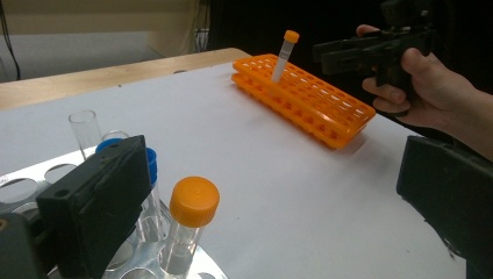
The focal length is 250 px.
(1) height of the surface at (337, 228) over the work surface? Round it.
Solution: about 0 cm
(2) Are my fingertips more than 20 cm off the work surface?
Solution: no
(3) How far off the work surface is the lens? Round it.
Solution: about 22 cm
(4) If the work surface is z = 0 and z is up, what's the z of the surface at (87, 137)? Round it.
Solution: about 10 cm
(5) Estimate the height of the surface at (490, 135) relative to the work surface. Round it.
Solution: about 11 cm
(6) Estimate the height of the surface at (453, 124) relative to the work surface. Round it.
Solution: about 10 cm
